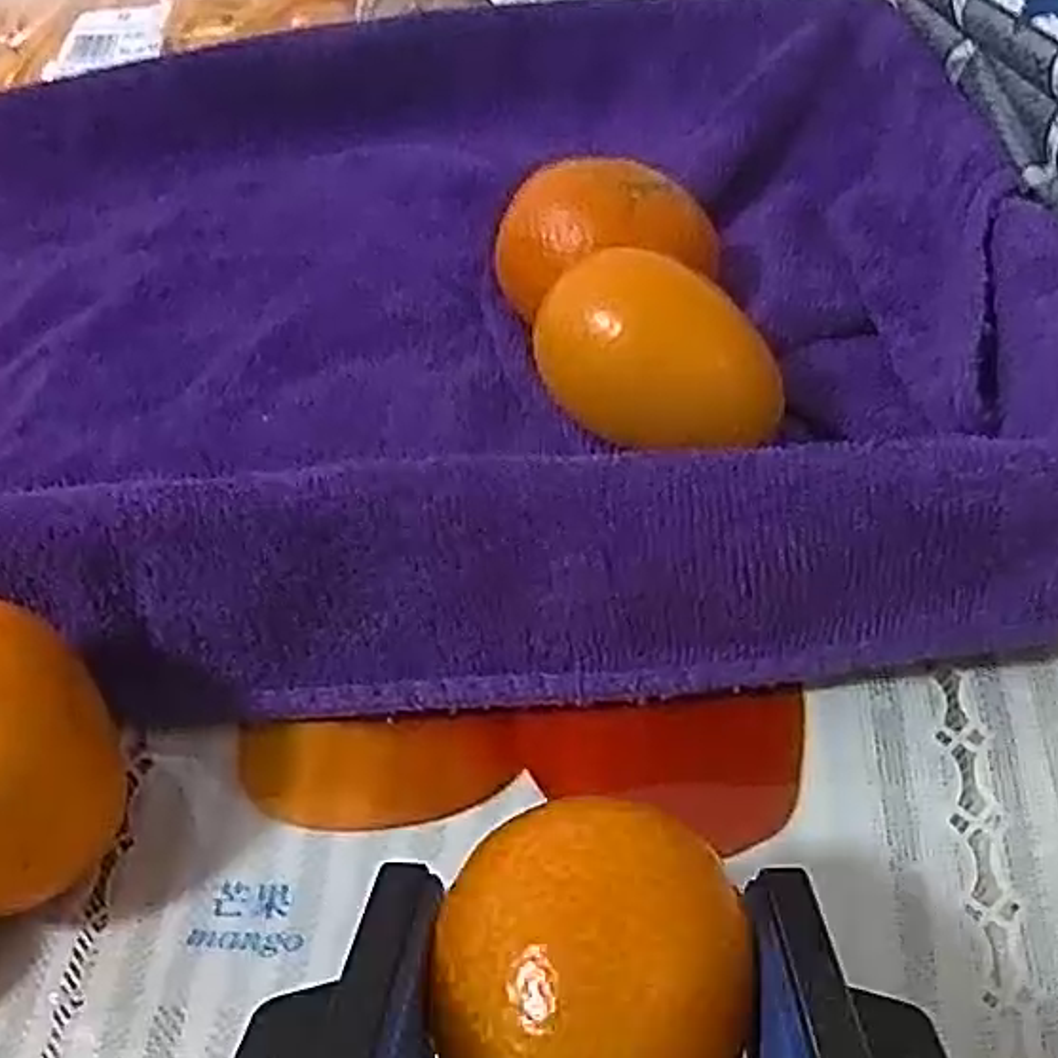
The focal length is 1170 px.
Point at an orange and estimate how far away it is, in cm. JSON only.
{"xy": [589, 981], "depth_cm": 9.3}
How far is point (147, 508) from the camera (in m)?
0.151
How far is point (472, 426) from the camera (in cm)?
20.6
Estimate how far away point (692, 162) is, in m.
0.257
